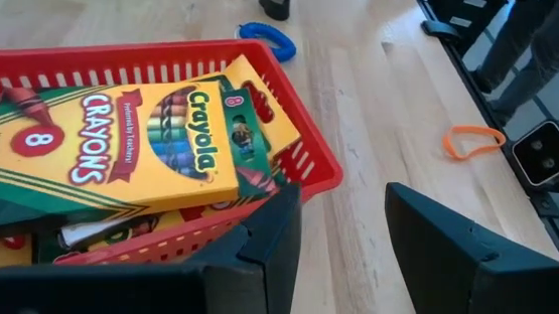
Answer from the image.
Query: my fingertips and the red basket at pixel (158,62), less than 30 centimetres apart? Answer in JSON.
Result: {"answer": true}
